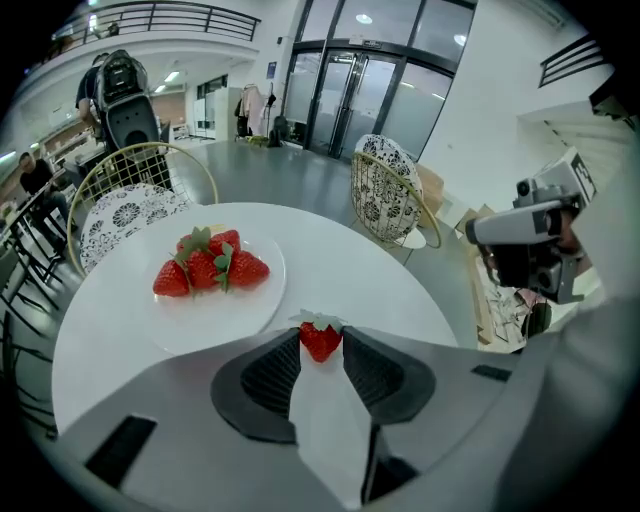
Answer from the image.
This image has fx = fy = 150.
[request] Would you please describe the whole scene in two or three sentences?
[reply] A gripper with dark jaws holds a red fruit with a leafy top over a round white table, where more of the same fruit sits on a white plate. Gold wire-framed chairs with black-and-white patterned covers stand around the table. Behind them is a bright indoor space with a grey floor, glass doors, a clothes rack and a couple of people on the left.
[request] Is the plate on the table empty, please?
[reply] No, it isn't empty.
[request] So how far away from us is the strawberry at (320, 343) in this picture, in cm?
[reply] 9.7 cm
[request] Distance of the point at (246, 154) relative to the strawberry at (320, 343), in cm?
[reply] 353.0 cm
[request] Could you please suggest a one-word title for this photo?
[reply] Strawberries
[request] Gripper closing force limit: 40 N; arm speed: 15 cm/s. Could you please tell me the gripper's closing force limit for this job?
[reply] 40 N
